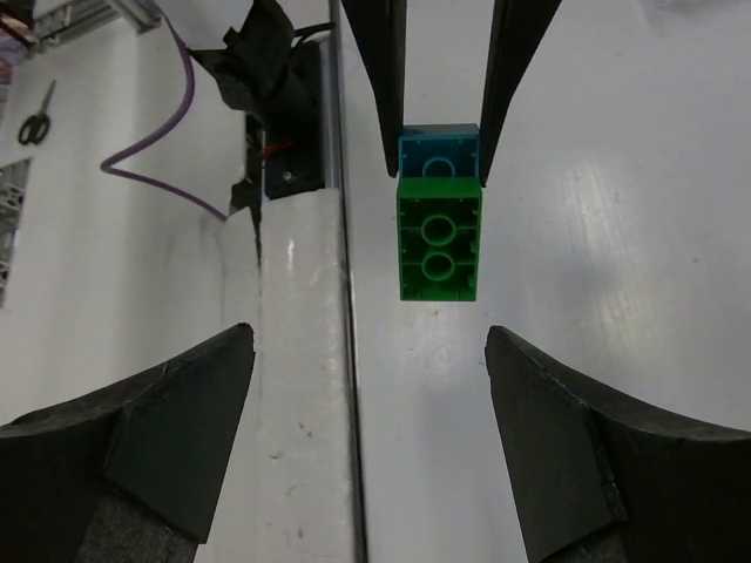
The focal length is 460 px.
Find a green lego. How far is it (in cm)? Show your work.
Location: (439, 210)
Opposite edges: (439, 177), (439, 300)
Size in pixels = 300 - 177 = 123 px
Actual size ≈ 5.0 cm
Distance from the camera = focal length · actual size / size in pixels = 460 · 5.0 / 123 = 18.7 cm
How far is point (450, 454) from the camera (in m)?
0.367
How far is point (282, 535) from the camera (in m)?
0.390
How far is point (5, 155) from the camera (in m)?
0.732
